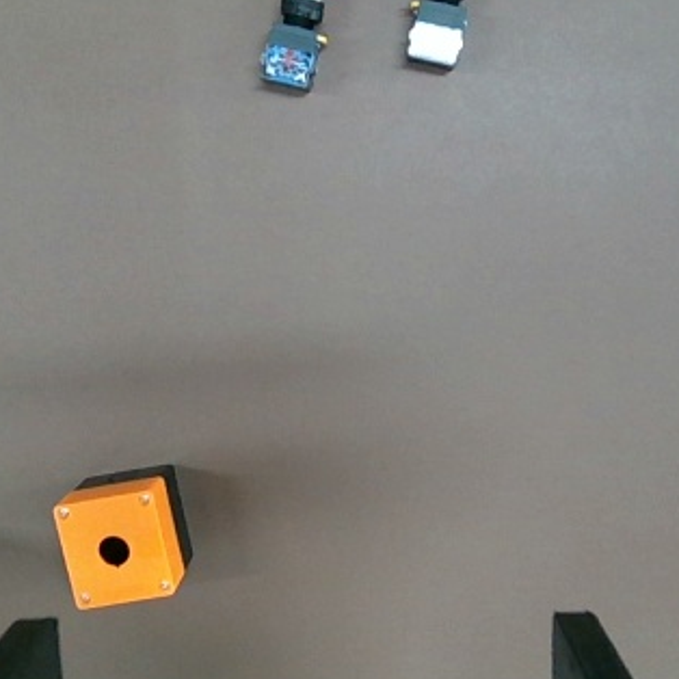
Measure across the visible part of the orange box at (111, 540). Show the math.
Actual size ≈ 8.4 cm
Edge pixels: (64, 551), (184, 524)
Size in pixels = √((184 − 64)² + (551 − 524)²) = 123 px
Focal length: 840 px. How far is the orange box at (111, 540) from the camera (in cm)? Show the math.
Depth = focal length × actual size ÷ size in pixels = 840 × 8.4 ÷ 123 = 57.4 cm
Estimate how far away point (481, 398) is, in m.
0.63
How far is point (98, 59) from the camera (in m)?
0.59
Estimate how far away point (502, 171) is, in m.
0.60
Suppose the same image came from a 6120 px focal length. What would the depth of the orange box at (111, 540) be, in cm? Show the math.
Depth = focal length × actual size ÷ size in pixels = 6120 × 8.4 ÷ 123 = 418.0 cm
